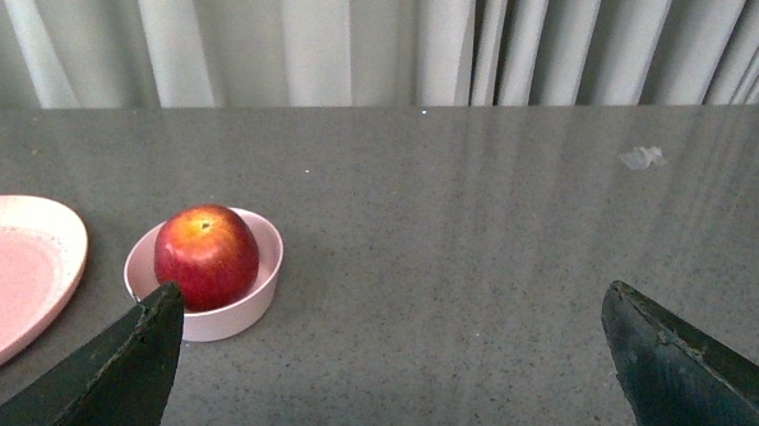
Where's the apple relative to the claw, left or right?

Left

Where's the bowl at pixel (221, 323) relative to the claw, left or right?

Left

Tool tip moves 36 cm along its heading. Still short of the bowl afterwards? Reply YES or NO.

NO

